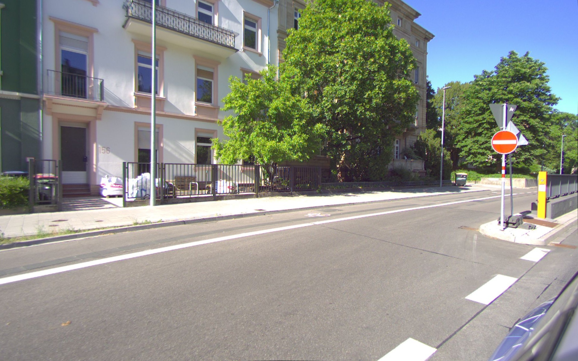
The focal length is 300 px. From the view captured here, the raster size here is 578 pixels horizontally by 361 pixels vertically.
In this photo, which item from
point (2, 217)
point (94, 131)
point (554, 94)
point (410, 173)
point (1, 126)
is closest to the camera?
point (2, 217)

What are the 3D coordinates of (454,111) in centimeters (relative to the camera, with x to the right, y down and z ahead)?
(2592, -971, 4566)

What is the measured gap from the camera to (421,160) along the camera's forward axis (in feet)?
88.0

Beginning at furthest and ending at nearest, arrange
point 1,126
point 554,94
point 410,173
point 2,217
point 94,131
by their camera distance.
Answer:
point 554,94, point 410,173, point 94,131, point 1,126, point 2,217

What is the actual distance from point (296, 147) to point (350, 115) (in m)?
5.36

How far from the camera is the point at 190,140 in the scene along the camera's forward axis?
16.7 m

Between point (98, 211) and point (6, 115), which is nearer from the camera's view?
point (98, 211)

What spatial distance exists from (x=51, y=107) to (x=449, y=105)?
5055 centimetres

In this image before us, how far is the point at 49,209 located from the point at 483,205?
17.3 m

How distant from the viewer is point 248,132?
1560 centimetres

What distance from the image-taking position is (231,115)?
18366mm

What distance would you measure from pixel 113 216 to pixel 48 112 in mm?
7603

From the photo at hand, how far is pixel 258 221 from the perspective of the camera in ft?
28.5

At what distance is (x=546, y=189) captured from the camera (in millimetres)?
10160

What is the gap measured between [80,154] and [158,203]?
239 inches

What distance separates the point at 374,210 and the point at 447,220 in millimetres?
2734

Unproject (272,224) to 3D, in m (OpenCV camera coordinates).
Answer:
(-0.34, 1.26, 8.20)

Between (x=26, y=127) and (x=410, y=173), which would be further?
(x=410, y=173)

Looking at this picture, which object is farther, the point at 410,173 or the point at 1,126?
the point at 410,173

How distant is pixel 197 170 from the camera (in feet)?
55.9

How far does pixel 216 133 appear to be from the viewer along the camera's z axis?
17730 mm

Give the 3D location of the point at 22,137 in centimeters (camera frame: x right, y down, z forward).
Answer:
(-1072, -155, 1222)

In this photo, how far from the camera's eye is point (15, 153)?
12.1m
